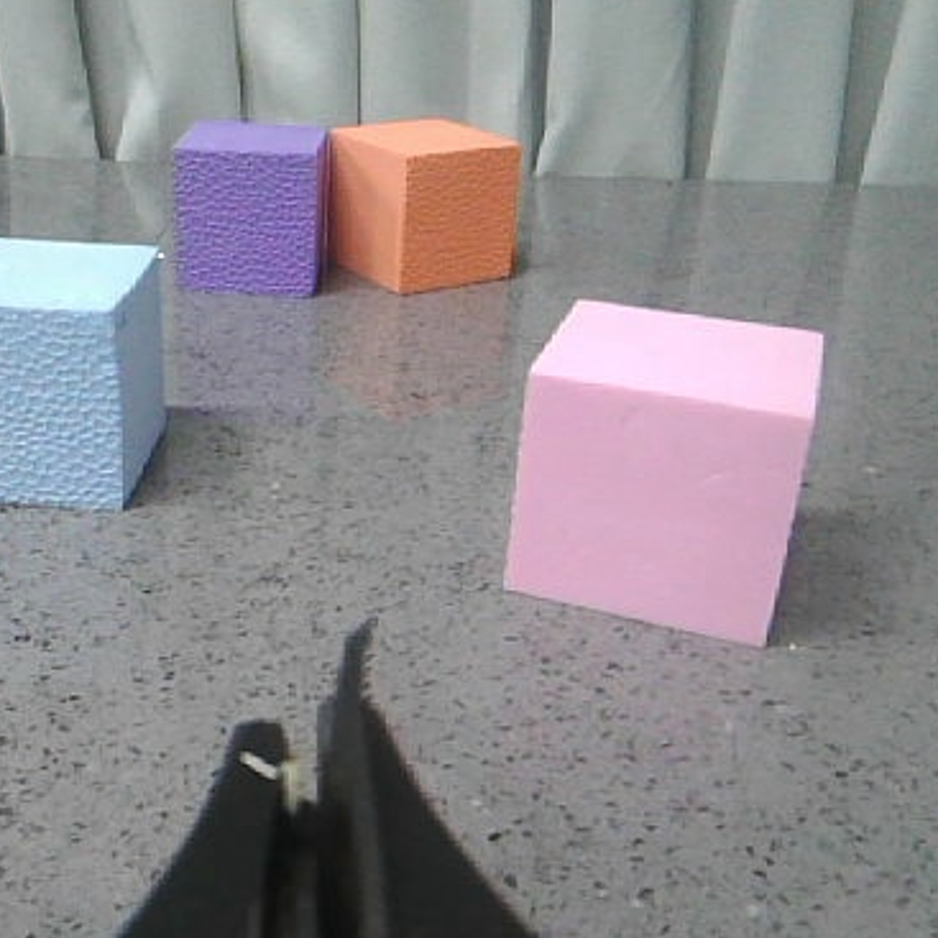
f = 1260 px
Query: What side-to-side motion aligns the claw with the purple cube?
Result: 22 millimeters left.
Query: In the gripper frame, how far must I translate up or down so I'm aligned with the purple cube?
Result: 1 millimeter up.
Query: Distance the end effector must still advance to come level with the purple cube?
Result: 424 millimeters.
